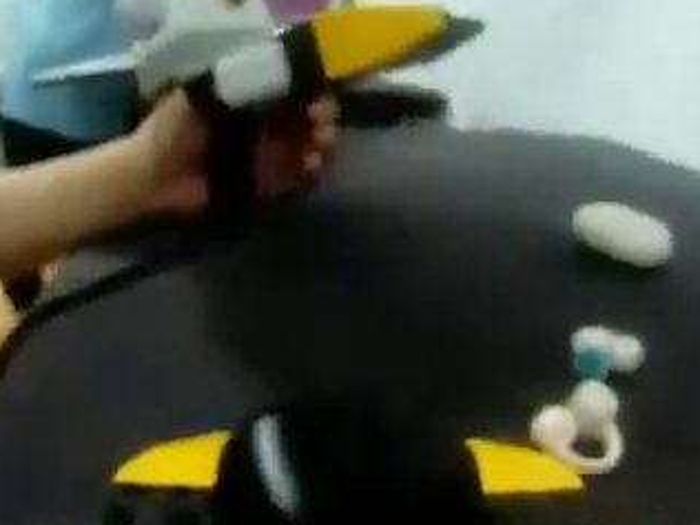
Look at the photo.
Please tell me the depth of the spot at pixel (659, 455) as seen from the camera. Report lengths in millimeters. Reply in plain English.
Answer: The depth of the spot at pixel (659, 455) is 113 millimeters.
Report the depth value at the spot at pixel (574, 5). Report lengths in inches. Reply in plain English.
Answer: The estimated depth of the spot at pixel (574, 5) from the camera is 28.0 inches.
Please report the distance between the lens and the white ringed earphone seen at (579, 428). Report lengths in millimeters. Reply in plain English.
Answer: The z-distance from the camera to the white ringed earphone seen at (579, 428) is 119 millimeters.
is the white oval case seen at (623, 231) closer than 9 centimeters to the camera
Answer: no
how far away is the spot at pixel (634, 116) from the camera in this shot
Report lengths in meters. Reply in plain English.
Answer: The spot at pixel (634, 116) appears at a camera distance of 0.638 meters.
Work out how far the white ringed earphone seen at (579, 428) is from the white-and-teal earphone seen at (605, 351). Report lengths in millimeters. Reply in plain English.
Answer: The estimated distance from the white-and-teal earphone seen at (605, 351) to the white ringed earphone seen at (579, 428) is 41 millimeters.
